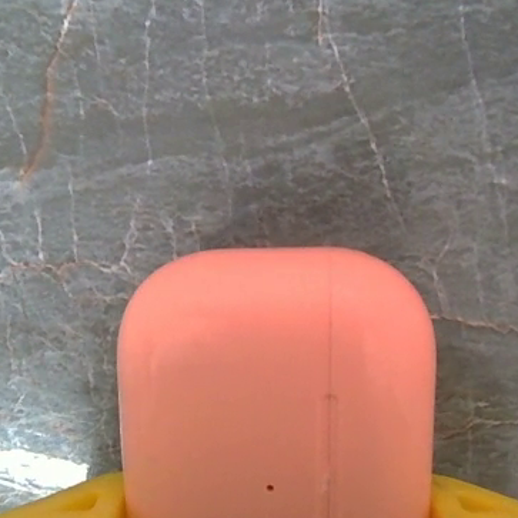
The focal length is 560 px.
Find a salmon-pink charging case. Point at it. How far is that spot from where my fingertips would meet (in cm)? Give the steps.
Where the fingertips would meet: at (281, 501), depth ~ 9.3 cm
Salmon-pink charging case: at (278, 367), depth ~ 7.1 cm
Ahead = object depth - fingertip depth = 7.1 - 9.3 = -2.2 cm
Right of the fingertips ~ 0.0 cm
Down from the fingertips ~ -2.6 cm
Straight-line distance = sqrt(ahead**2 + right**2 + down**2) = sqrt((-2.2)**2 + 0.0**2 + (-2.6)**2) = 3.4 cm
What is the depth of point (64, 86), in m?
0.087
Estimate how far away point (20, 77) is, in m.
0.087
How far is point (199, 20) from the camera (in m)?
0.084
